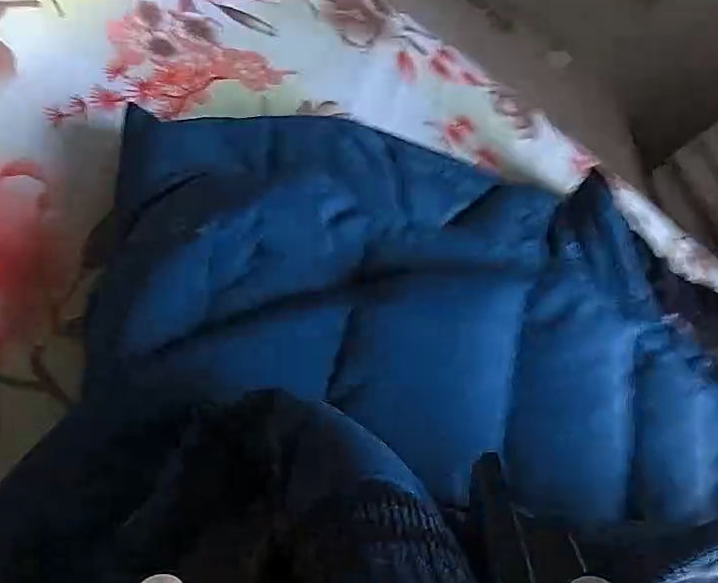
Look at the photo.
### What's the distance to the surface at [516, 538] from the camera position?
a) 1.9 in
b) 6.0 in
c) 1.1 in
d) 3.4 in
d

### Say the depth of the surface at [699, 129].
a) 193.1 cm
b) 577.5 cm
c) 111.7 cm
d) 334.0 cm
c

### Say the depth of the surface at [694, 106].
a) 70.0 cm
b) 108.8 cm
b

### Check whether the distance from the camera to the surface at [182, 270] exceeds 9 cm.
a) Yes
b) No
a

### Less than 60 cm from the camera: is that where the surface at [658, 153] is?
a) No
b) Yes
a

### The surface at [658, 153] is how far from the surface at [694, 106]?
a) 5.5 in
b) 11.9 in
a

